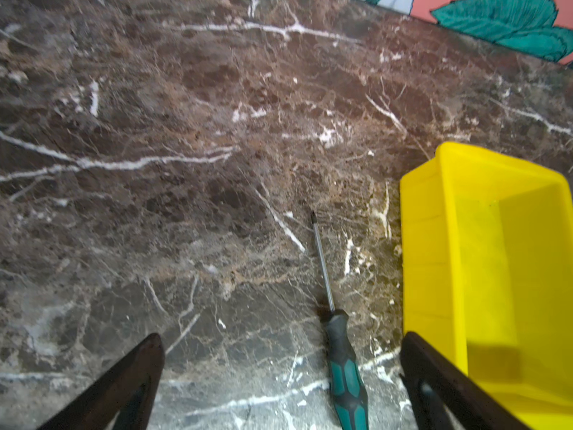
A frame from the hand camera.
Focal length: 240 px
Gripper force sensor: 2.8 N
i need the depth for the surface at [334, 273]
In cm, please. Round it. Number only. 27
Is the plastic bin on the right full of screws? No, the bin looks empty.
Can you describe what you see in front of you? I see a screwdriver with a black and teal handle lying on a brown marbled surface with white veins, next to an open yellow bin, with part of a colourful pattern at the top right.
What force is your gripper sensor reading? 2.8 N.
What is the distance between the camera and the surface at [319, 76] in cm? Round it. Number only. 33
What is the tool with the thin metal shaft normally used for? Turning screws.
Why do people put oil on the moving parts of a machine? Oil reduces friction and wear between the parts.
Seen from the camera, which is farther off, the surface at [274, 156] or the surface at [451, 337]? surface at [274, 156]
